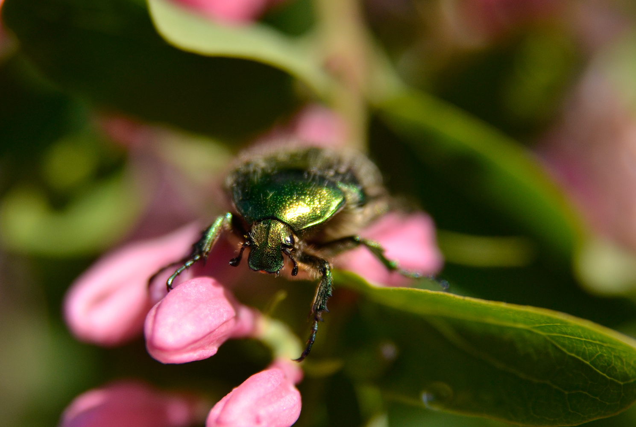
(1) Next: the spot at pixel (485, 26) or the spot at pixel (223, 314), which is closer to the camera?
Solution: The spot at pixel (223, 314).
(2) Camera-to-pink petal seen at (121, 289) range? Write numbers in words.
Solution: Six centimetres.
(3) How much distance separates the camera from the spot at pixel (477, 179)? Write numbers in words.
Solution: Eight centimetres.
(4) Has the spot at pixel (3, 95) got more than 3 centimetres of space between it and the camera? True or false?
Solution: True.
